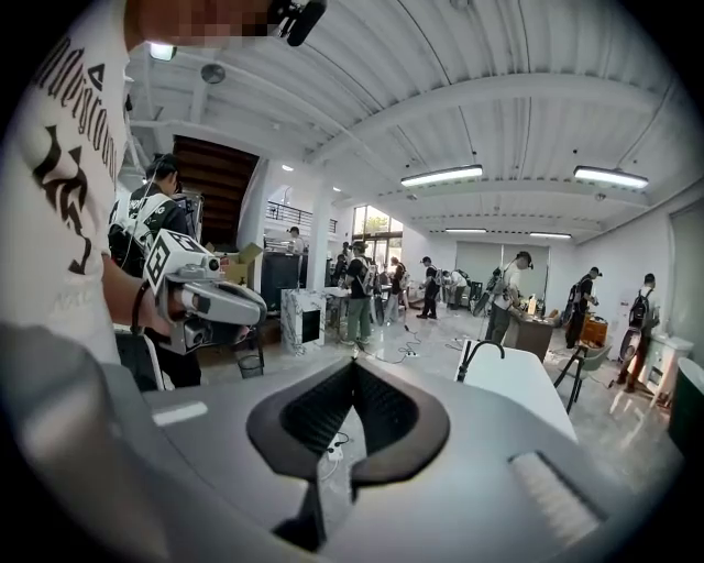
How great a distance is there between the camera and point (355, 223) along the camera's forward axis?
18.284 ft

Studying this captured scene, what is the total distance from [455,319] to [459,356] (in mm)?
2319

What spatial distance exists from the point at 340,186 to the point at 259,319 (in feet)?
10.436

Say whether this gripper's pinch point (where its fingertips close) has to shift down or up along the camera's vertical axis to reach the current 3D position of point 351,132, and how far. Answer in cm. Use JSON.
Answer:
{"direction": "up", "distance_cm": 183.5}

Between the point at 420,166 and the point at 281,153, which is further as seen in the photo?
the point at 420,166

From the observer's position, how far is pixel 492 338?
2.077 metres

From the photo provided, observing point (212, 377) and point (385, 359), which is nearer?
point (212, 377)

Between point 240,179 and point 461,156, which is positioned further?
point 240,179

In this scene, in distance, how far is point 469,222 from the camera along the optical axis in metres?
4.327

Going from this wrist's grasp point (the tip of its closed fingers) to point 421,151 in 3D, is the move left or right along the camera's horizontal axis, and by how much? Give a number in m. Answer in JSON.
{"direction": "right", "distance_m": 0.956}

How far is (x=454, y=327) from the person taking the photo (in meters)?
3.548

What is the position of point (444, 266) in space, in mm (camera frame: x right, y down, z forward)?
(2925, -360, 5009)

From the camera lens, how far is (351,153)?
2.229 meters

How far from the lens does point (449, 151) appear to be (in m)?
1.785

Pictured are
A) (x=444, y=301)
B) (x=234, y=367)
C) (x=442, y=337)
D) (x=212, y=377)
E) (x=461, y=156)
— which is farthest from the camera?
(x=444, y=301)

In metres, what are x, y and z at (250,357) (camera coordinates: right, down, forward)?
(-1.143, 0.876, 1.524)

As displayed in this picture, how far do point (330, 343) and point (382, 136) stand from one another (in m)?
3.065

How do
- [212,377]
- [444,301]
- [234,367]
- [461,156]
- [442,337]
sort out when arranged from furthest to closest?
[444,301]
[442,337]
[461,156]
[234,367]
[212,377]

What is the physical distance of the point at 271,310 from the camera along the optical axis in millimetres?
2467

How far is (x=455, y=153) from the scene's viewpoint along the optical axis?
5.876 ft

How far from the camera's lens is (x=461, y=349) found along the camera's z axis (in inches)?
95.63

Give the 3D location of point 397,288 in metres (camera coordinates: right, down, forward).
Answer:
(0.947, 0.245, 3.621)

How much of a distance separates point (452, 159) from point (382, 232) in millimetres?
3297

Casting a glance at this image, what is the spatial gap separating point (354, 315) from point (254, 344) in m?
1.499

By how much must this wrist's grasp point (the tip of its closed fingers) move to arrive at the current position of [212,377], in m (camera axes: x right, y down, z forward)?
(-1.497, 1.006, 1.160)

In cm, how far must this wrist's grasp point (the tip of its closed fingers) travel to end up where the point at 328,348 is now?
248.0

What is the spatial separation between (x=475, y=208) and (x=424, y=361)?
12.557 ft
